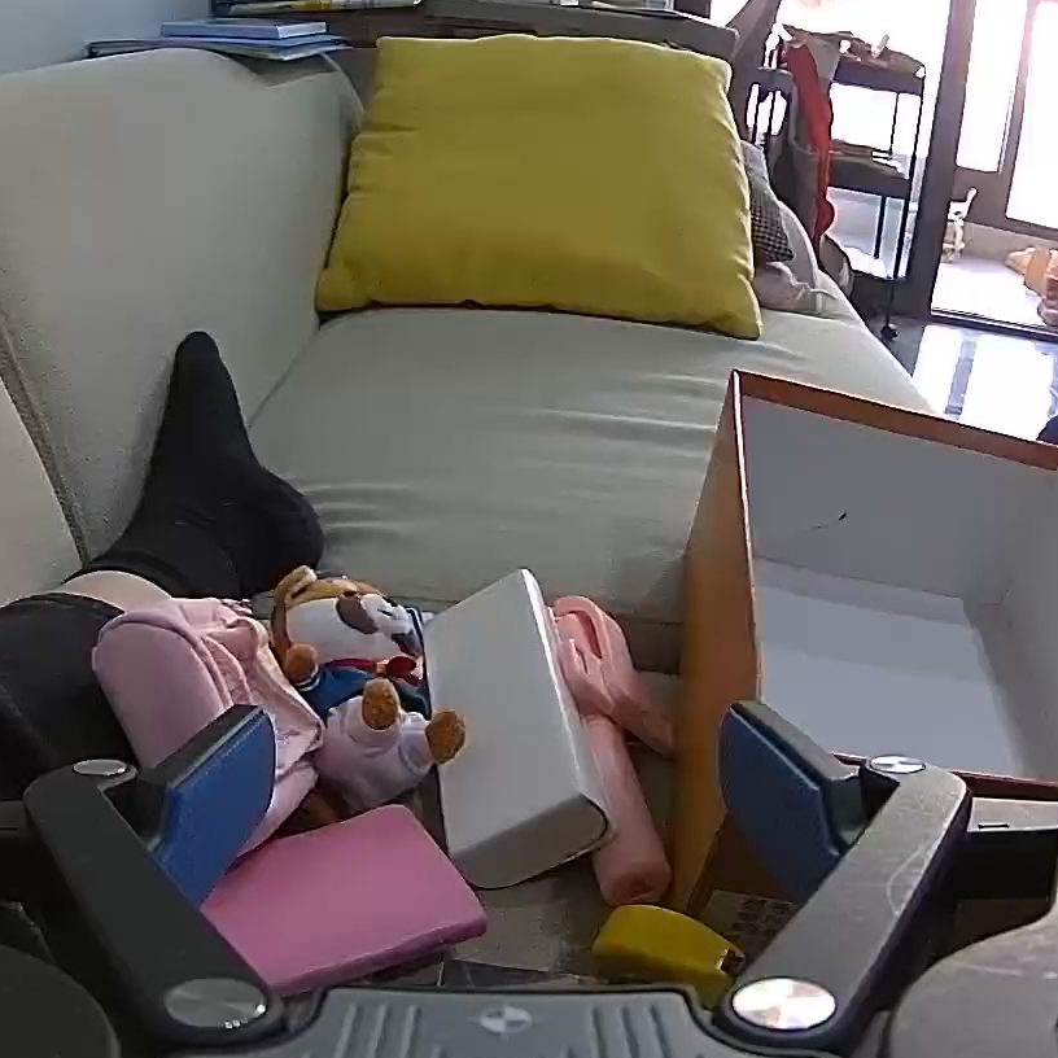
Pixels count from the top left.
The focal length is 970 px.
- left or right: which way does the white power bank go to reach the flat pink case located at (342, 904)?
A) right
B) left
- B)
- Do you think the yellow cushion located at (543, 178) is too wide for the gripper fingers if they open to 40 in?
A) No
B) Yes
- A)
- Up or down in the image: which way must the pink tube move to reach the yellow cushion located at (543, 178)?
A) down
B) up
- B)
